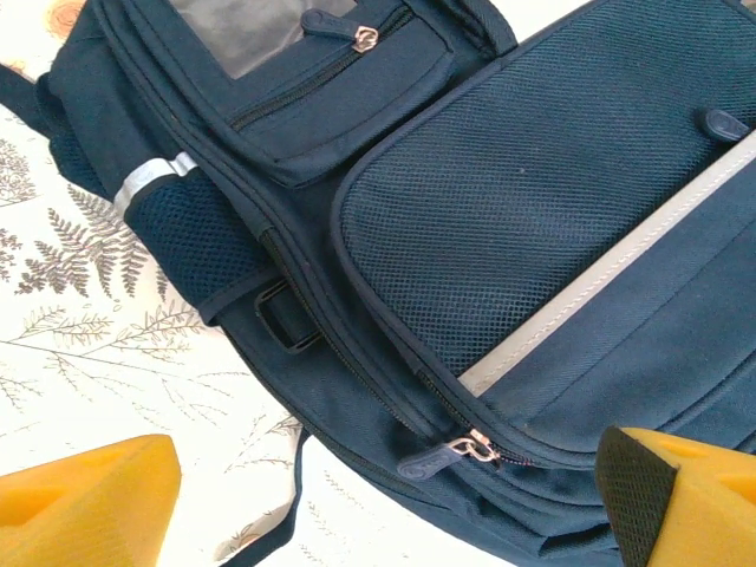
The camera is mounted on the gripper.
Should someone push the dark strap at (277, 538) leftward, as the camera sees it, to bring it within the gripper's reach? no
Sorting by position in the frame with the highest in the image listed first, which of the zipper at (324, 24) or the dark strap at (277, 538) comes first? the zipper
